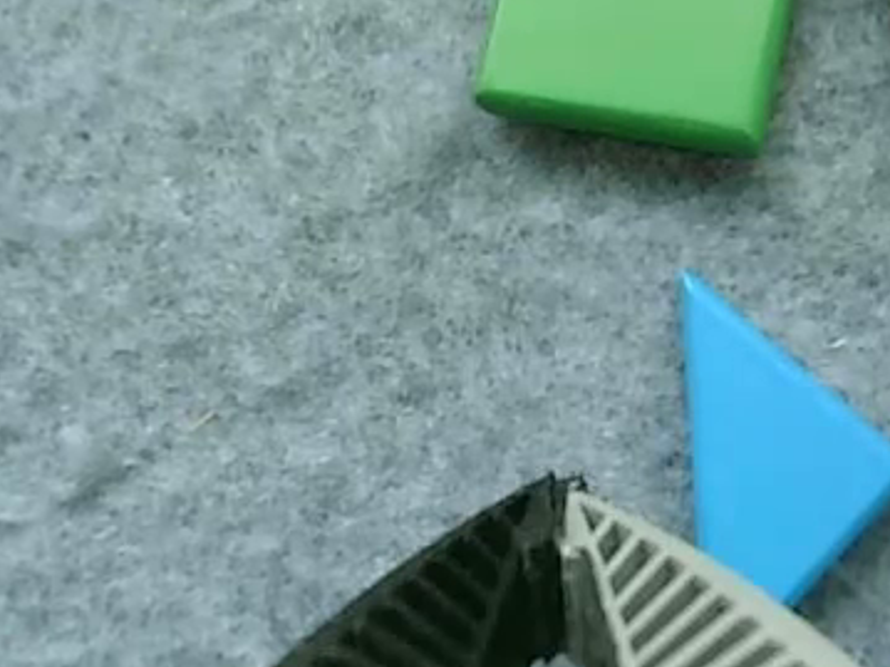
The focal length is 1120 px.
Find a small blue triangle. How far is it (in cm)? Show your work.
Pixel: (794, 472)
Opposite edges: (694, 497), (802, 370)
Span in pixels = √((802 − 694)² + (497 − 370)²) = 167 px
Actual span ≈ 1.9 cm
Depth = focal length × actual span ÷ span in pixels = 1120 × 1.9 ÷ 167 = 12.7 cm
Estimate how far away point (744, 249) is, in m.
0.138
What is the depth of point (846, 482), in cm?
12.4
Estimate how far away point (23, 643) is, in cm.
15.0
